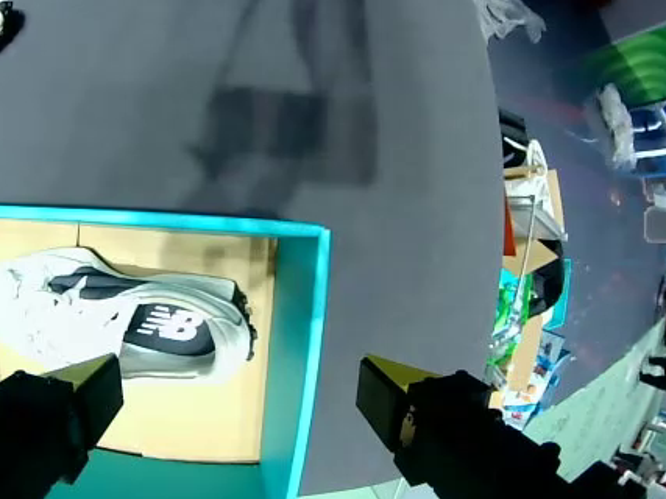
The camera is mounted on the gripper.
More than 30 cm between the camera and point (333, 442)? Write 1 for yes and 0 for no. 1
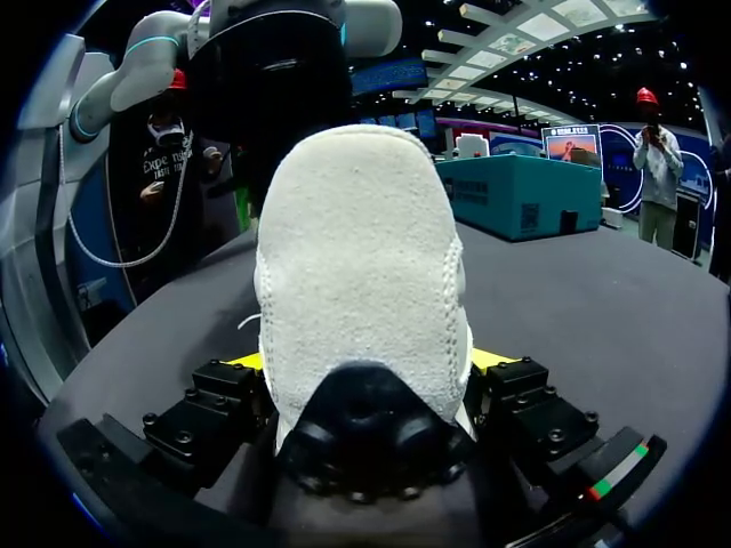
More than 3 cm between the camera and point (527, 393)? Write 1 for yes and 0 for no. 1
